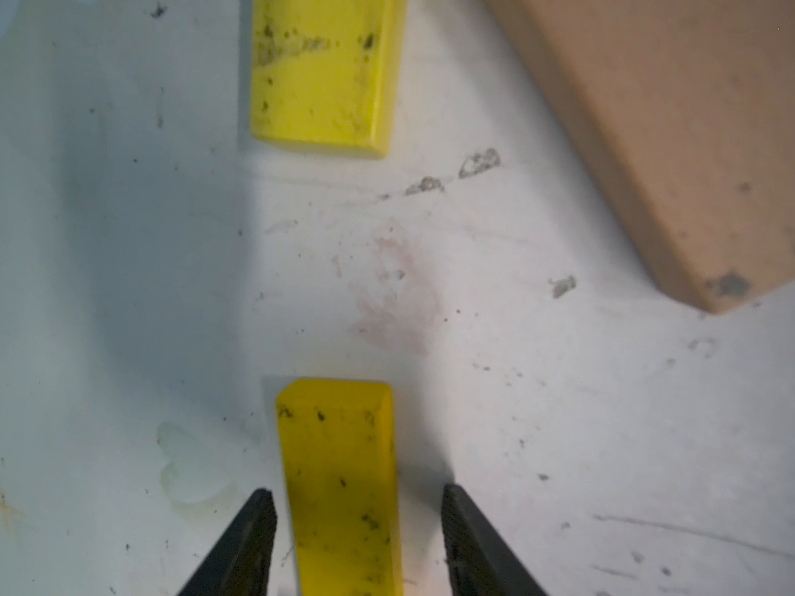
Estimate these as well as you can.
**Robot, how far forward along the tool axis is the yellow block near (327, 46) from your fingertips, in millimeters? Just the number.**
20

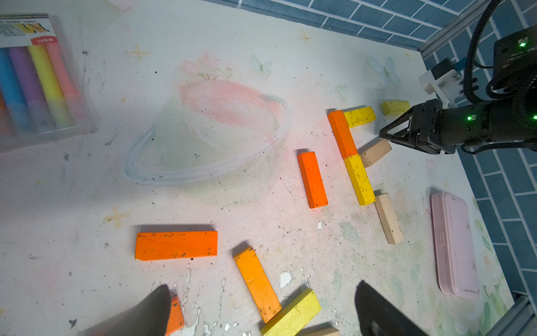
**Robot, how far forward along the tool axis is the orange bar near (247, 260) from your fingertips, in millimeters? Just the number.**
114

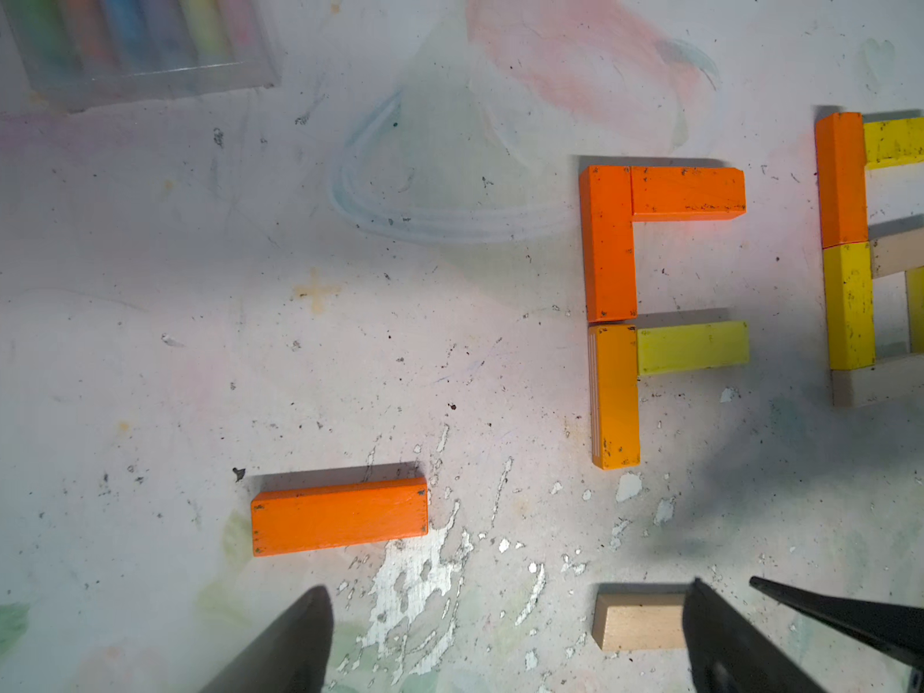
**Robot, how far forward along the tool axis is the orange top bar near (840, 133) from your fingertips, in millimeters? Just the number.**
264

